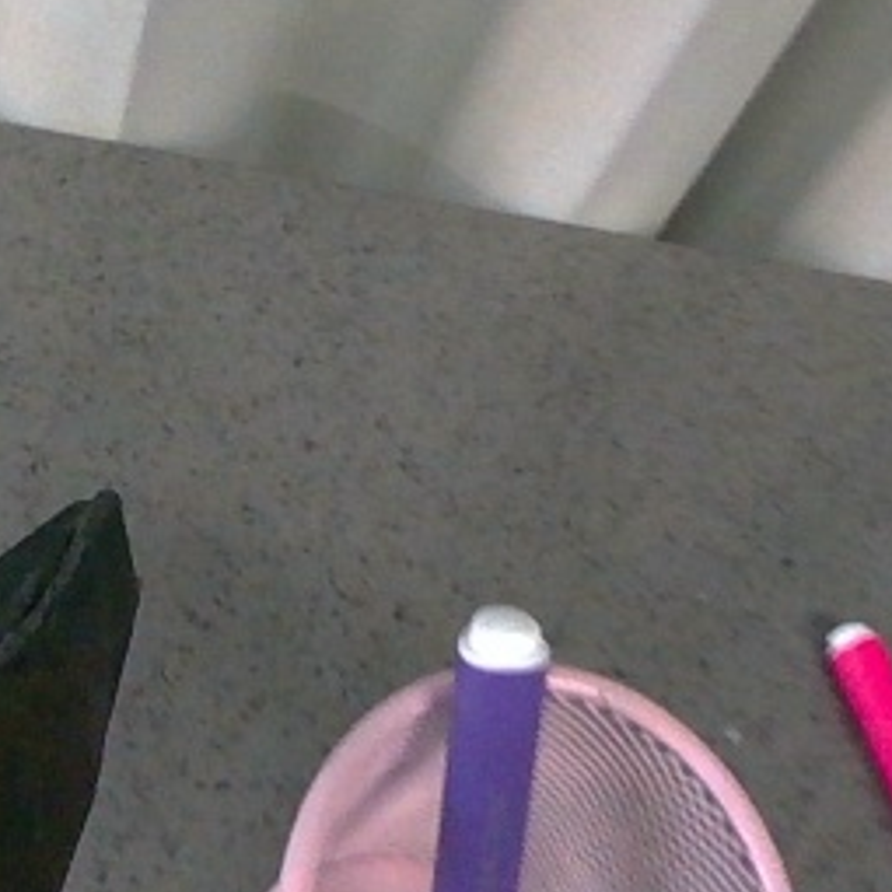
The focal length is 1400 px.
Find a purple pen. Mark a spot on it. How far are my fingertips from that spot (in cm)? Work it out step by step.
Where the fingertips would meet: at (678, 559), depth ≈ 10.2 cm
Purple pen: at (498, 655), depth ≈ 22.2 cm
Forward = object depth − fingertip depth = 22.2 − 10.2 = 12.0 cm
Right of the fingertips ≈ -1.8 cm
Down from the fingertips ≈ 4.1 cm
Straight-line distance = √(forward² + right² + down²) = √(12.0² + (-1.8)² + 4.1²) = 12.8 cm
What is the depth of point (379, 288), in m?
0.427
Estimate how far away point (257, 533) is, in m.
0.354
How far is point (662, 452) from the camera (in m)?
0.432
